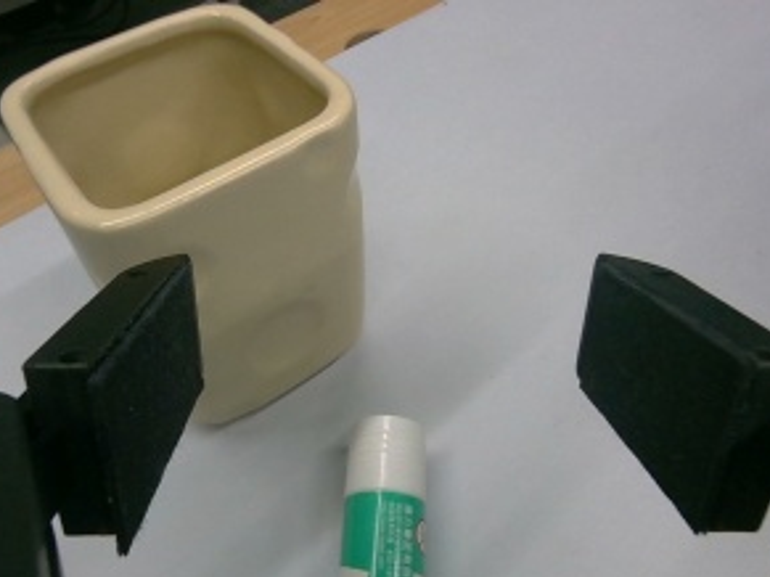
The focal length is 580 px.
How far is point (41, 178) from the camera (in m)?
0.137
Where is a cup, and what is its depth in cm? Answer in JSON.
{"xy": [215, 210], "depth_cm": 13.6}
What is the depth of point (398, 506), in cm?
16.9
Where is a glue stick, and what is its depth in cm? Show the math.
Pixel: (382, 528)
Edge pixels: (342, 525), (424, 525)
Apparent size = 424 - 342 = 82 px
Physical size ≈ 2.4 cm
Depth = focal length * physical size / apparent size = 580 * 2.4 / 82 = 17.0 cm
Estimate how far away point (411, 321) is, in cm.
23.9
